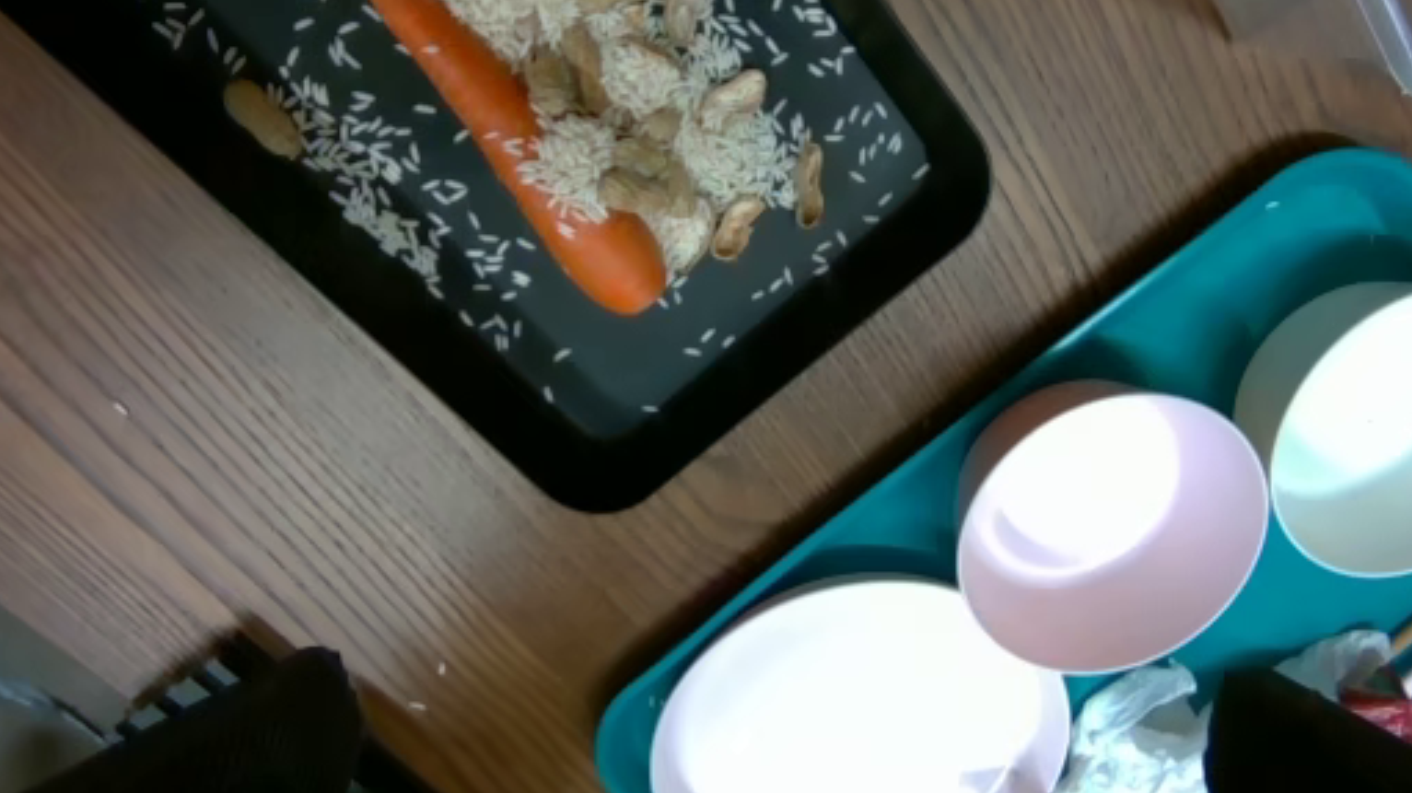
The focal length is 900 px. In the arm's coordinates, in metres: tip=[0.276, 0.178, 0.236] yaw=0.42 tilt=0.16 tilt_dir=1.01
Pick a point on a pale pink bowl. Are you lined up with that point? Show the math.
Pale pink bowl: at (1109, 476)
Spot straight below the gripper: (692, 237)
Error right in the picture ≈ 0.165 m
Error up in the picture ≈ -0.098 m
Picture right, in the arm's axes = (cos(yaw), sin(yaw)) = (cos(0.42), sin(0.42)) = (0.913, 0.408)
Picture up, in the arm's axes = (-sin(yaw), cos(yaw)) = (-0.408, 0.913)
Move = error right · picture right + error up · picture up = 0.165 · (0.913, 0.408) + (-0.098) · (-0.408, 0.913) = (0.191, -0.022) m
New position = tip + move = (0.276, 0.178) + (0.191, -0.022) = (0.467, 0.156) m
Length of the move = √(0.191² + (-0.022)²) = 0.192 m
Lined up (within 0.02 m)? 0.192 ≥ 0.02, so no
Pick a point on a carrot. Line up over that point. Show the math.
Carrot: at (606, 252)
Spot straight below the gripper: (692, 237)
Error right in the picture ≈ -0.029 m
Error up in the picture ≈ 0.000 m
Picture right, in the arm's axes = (cos(yaw), sin(yaw)) = (cos(0.42), sin(0.42)) = (0.913, 0.408)
Picture up, in the arm's axes = (-sin(yaw), cos(yaw)) = (-0.408, 0.913)
Move = error right · picture right + error up · picture up = -0.029 · (0.913, 0.408) + 0.000 · (-0.408, 0.913) = (-0.026, -0.012) m
New position = tip + move = (0.276, 0.178) + (-0.026, -0.012) = (0.250, 0.166) m
Length of the move = √((-0.026)² + (-0.012)²) = 0.029 m
Lined up already (within 0.02 m)? 0.029 ≥ 0.02, so no
